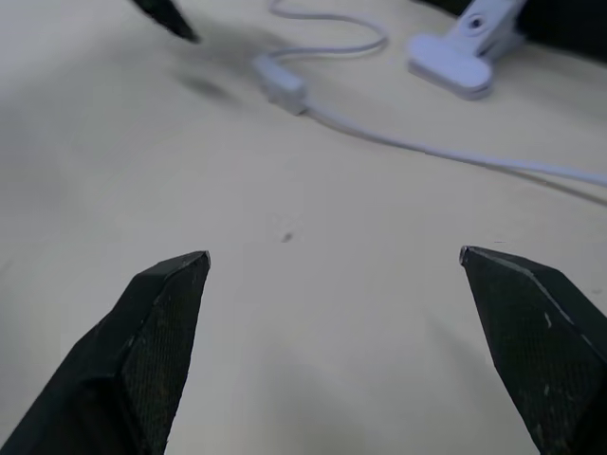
depth reading for the point at (474, 44) (centimeters)	28.3
sensor-to-point at (204, 117) distance (centimeters)	29.8
Distance (the point at (473, 267), the point at (204, 117)) (centimeters)	25.4
